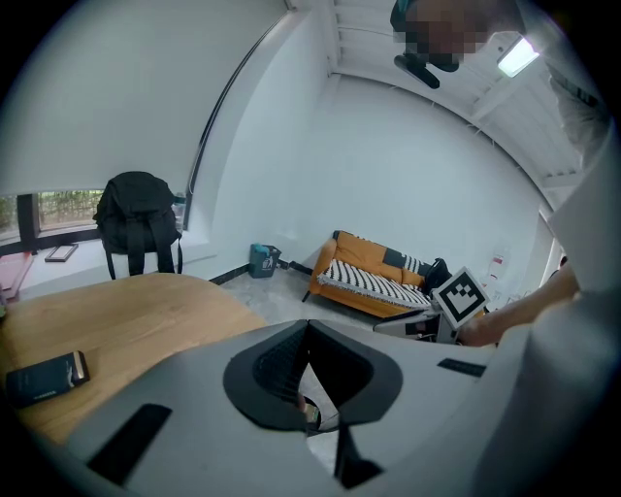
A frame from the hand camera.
dist the surface at column 209, row 204 to the surface at column 229, row 214? Say it as you would aloud.

fifteen centimetres

What is the true 3D distance from the surface at column 413, row 135 to the surface at column 204, row 133? Say it as you would aloud.

two hundred seven centimetres

Tell me how far into the scene the surface at column 270, row 229 sits, measured from the camera. Say it as you would aloud.

one hundred fifty-three centimetres

How far from the camera would you say the surface at column 341, row 227 is? Say it as you would aloud.

one hundred sixty-one centimetres

What's the depth of the surface at column 229, row 214 in this frame? Say it as you would aloud.

eighty-nine centimetres

So which is further, the surface at column 385, row 126 or the surface at column 204, row 133?

the surface at column 385, row 126

camera distance: the surface at column 209, row 204 less than the surface at column 413, row 135?

yes

